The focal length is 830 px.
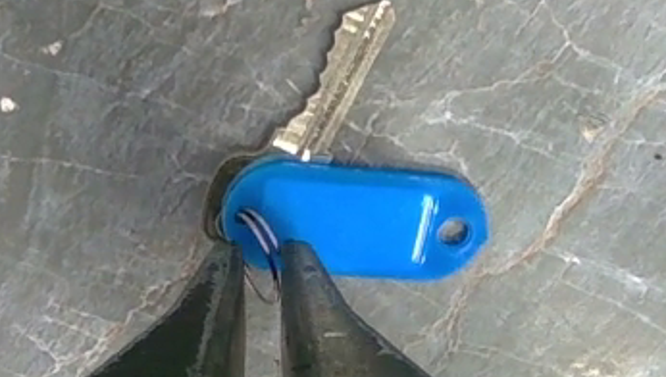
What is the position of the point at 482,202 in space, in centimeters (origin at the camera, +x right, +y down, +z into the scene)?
(2.7, 0.3, 15.6)

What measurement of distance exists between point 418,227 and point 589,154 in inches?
1.34

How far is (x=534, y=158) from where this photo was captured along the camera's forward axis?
155mm

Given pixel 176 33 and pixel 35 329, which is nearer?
pixel 176 33

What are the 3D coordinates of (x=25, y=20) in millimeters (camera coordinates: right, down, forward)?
(-51, -28, 135)

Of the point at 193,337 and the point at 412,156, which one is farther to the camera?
the point at 412,156

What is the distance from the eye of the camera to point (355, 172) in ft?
0.50

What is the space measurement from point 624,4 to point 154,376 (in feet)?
0.33

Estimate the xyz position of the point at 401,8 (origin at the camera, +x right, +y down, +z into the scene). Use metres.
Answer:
(0.011, -0.030, 0.140)

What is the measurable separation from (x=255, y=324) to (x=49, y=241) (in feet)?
0.14

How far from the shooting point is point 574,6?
0.468 feet

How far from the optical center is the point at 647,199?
0.16 m

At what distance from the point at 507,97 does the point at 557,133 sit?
0.040 feet

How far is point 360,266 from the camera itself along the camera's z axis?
157 millimetres

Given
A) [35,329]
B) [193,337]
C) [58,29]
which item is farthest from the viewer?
[35,329]

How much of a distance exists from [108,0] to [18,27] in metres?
0.02

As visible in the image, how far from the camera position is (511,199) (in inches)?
6.23

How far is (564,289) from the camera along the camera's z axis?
0.17 metres

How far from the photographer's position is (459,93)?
14.8 cm

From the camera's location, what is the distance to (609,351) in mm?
177

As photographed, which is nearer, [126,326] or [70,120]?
[70,120]

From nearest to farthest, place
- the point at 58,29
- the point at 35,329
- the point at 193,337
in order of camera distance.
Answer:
the point at 193,337 → the point at 58,29 → the point at 35,329

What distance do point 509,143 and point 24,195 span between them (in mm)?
89
